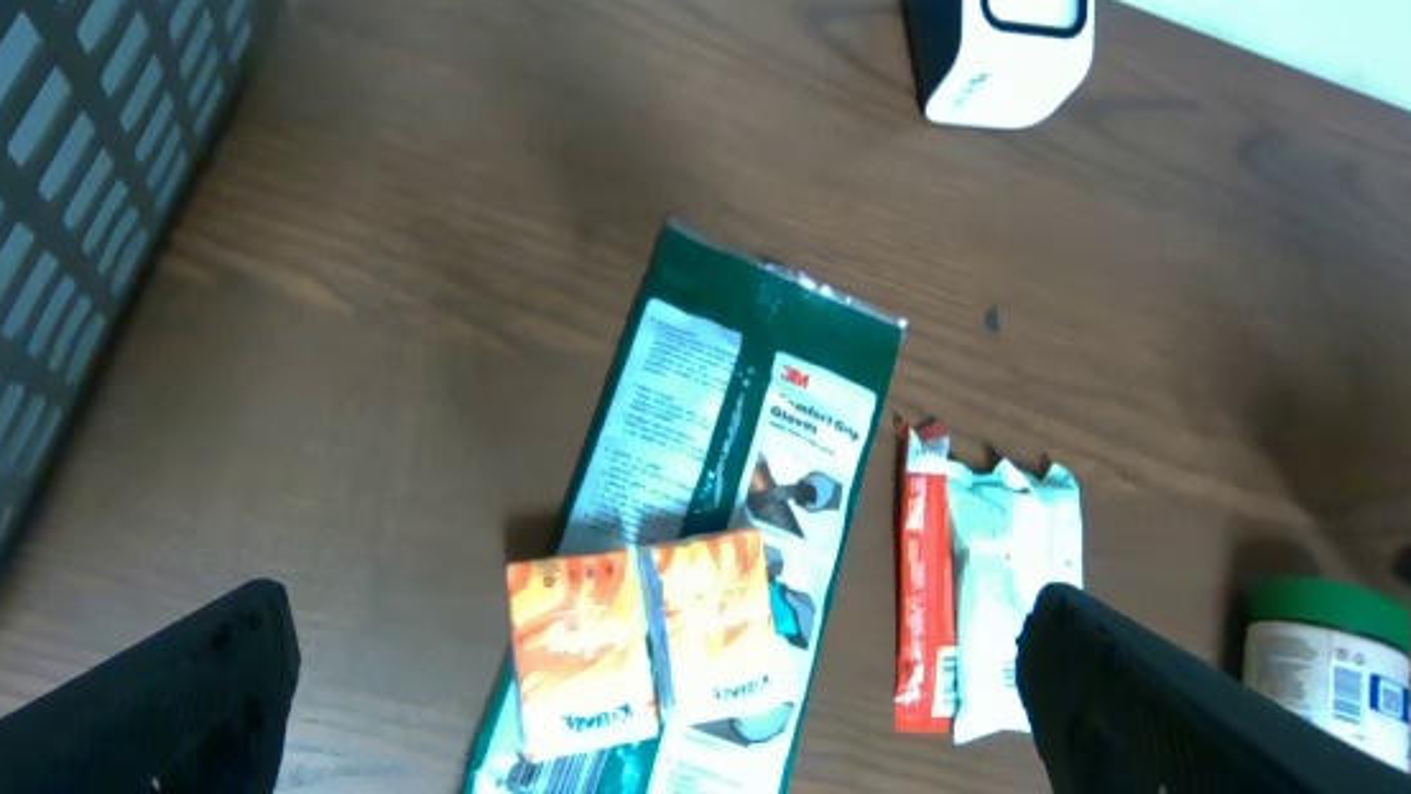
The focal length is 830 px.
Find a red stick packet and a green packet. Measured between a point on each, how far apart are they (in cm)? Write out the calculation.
Red stick packet: pixel (927, 667), depth ≈ 39.6 cm
Green packet: pixel (728, 445), depth ≈ 40.2 cm
Offset across the image ≈ 14.3 cm
Depth offset = 40.2 - 39.6 = 0.6 cm
Total distance = √(offset across the image² + depth offset²) = √(14.3² + 0.6²) = 14.3 cm
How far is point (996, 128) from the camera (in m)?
0.516
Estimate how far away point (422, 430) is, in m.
0.376
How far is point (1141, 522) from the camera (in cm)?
46.3
